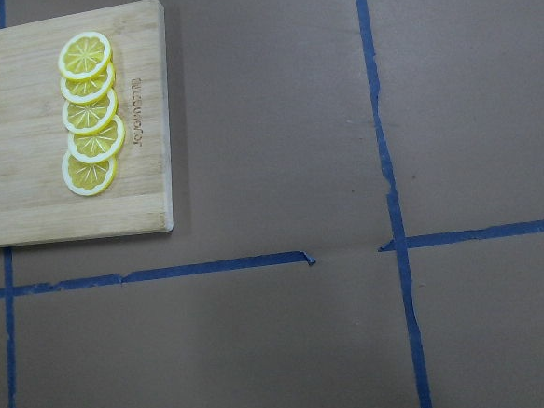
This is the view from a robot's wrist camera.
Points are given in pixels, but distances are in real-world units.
The segment joining the spot at [161, 163] and the spot at [458, 116] has a length of 28 cm.
As the crow flies, the spot at [510, 374] to the spot at [282, 387] is 19 cm.
From the viewpoint of this photo, the spot at [249, 113] is 42 cm away.
The photo places the spot at [333, 312] at a depth of 39 cm.
The straight-line distance between the spot at [379, 169] and the spot at [333, 312] is 14 cm.
